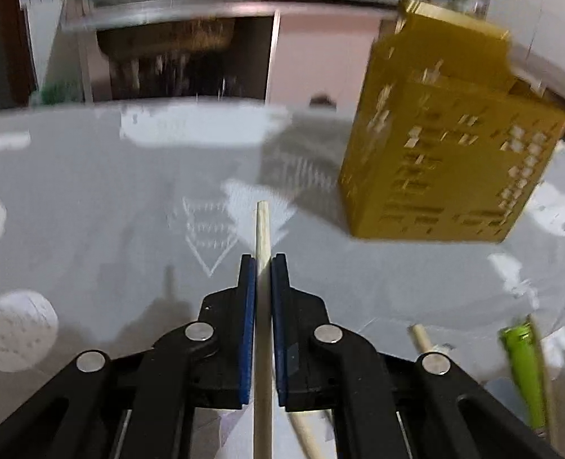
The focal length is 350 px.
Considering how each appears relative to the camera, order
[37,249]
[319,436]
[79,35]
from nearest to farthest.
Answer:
[319,436]
[37,249]
[79,35]

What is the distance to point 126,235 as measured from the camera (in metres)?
0.223

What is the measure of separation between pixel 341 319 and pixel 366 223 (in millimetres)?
75

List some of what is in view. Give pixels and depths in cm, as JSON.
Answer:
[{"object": "table", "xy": [83, 183], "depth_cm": 25.0}, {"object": "green-handled utensil", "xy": [524, 363], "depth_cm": 17.9}]

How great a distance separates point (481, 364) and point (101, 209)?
0.936 feet

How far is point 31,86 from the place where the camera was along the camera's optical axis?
3.509 feet

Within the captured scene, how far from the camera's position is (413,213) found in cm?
23.9

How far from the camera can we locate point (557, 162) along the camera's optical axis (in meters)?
0.394

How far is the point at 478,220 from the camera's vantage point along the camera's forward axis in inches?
9.79

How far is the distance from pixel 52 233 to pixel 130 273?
2.88 inches

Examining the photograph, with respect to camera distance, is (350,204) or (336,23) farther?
(336,23)

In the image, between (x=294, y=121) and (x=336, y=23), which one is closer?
(x=294, y=121)

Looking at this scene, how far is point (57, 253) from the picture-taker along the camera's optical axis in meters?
0.200

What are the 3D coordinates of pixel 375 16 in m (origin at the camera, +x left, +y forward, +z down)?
(-0.356, 1.067, -0.762)

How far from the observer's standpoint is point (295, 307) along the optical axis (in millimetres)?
94

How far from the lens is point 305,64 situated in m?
1.134

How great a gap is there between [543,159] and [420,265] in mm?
129

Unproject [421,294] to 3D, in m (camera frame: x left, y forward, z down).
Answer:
(-0.095, 0.224, 0.047)
